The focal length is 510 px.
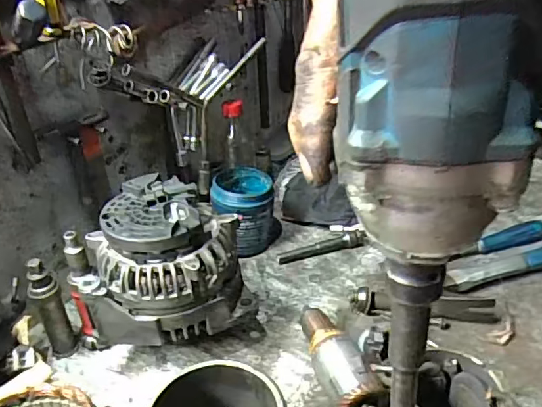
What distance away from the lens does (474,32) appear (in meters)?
0.14

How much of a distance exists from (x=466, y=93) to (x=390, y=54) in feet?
0.07

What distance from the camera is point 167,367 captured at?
1.921 ft

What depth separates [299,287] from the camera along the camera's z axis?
0.69 meters

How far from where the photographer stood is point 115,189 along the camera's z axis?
705 mm

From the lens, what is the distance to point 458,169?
0.505ft

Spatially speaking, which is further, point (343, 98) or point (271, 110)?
point (271, 110)

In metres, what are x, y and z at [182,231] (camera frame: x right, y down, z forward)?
(-0.088, 0.027, 0.500)

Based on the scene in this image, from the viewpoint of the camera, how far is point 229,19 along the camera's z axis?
0.80 metres

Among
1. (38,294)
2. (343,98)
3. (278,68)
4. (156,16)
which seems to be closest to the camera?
(343,98)

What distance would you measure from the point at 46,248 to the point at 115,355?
0.544 feet

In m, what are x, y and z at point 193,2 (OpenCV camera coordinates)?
(-0.111, -0.285, 0.724)

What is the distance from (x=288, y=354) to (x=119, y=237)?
0.24 metres

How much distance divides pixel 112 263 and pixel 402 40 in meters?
0.45

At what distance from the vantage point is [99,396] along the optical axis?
55.8 centimetres

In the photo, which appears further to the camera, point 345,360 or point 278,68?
point 278,68

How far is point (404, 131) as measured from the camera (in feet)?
0.49

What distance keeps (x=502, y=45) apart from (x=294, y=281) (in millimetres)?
583

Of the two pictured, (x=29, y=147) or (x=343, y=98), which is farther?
(x=29, y=147)

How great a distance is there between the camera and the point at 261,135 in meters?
0.97

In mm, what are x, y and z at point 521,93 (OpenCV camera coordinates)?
(69, -30, 145)

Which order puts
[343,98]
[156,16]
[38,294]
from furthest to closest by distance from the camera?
[156,16]
[38,294]
[343,98]
